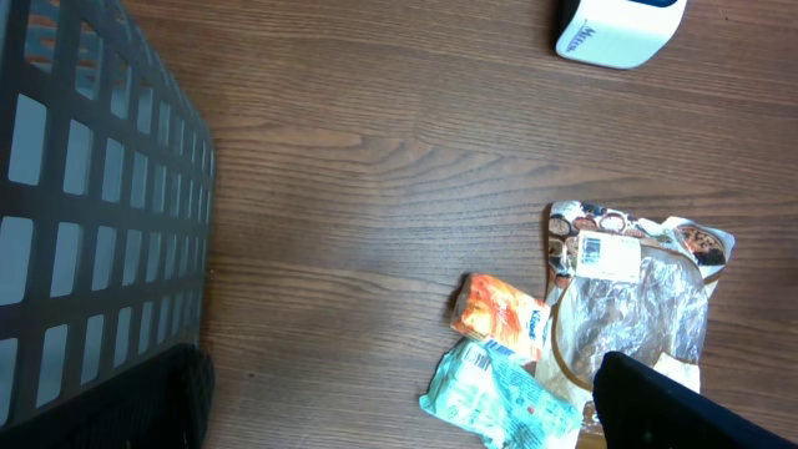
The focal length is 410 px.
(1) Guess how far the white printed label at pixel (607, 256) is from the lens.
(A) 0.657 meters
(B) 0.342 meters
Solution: B
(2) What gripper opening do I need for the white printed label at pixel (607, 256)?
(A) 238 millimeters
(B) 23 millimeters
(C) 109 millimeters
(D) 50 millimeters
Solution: D
